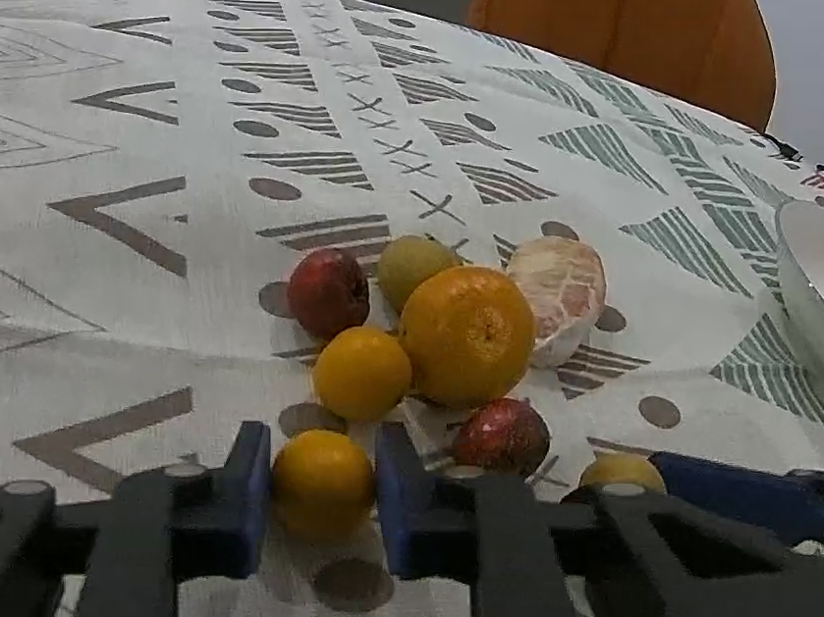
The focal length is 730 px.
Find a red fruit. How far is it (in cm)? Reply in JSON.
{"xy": [325, 290], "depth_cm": 20.2}
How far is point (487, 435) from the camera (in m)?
0.173
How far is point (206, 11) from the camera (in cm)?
38.8
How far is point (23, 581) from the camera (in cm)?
7.6
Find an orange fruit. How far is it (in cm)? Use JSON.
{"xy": [467, 326], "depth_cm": 18.9}
